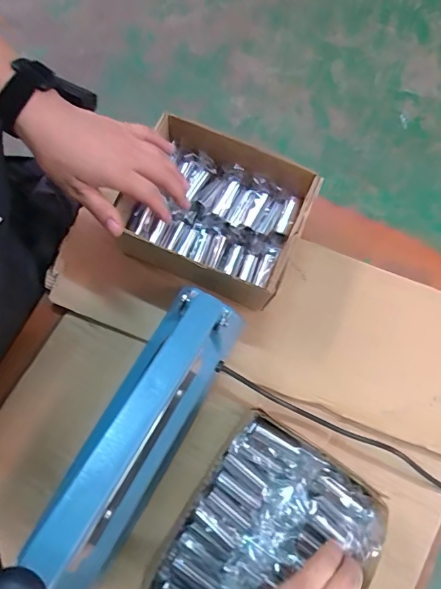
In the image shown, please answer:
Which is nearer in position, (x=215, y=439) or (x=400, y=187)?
(x=215, y=439)

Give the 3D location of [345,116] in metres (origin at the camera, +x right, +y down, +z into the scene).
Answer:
(0.360, -0.514, 1.244)

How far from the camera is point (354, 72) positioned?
4.103 feet

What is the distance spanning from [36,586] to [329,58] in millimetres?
1389

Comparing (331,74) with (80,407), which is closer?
(80,407)

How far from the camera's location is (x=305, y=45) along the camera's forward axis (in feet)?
4.189

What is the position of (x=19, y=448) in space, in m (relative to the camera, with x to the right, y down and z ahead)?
(-0.213, 0.164, 0.459)

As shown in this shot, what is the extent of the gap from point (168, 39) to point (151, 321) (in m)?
1.109

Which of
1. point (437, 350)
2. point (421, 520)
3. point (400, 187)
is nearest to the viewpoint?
point (421, 520)

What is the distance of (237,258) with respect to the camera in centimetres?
51.0

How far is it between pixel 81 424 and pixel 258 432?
19.9cm

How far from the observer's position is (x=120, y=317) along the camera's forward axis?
19.48 inches

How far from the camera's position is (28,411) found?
474 millimetres

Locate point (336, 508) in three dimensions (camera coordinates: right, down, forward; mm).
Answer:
(107, 197, 398)

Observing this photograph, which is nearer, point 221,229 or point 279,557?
point 279,557

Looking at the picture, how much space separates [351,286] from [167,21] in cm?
112.9

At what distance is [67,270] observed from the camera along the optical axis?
0.498 meters

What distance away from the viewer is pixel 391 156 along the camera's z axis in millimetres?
1200

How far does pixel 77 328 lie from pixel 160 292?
10.3cm

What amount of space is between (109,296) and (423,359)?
14.80 inches

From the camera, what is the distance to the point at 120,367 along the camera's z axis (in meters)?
0.487

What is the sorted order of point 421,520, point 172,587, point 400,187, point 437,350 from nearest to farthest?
1. point 172,587
2. point 421,520
3. point 437,350
4. point 400,187

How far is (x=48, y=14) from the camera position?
4.381ft
